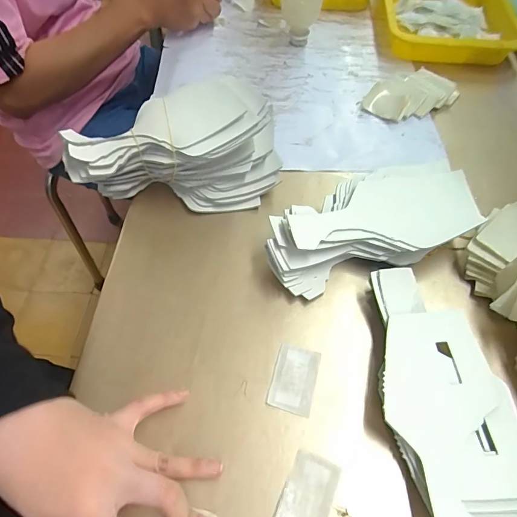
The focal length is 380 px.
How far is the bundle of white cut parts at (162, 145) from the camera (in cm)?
41.8
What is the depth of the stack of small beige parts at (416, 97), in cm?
50.6
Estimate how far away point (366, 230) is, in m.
0.347
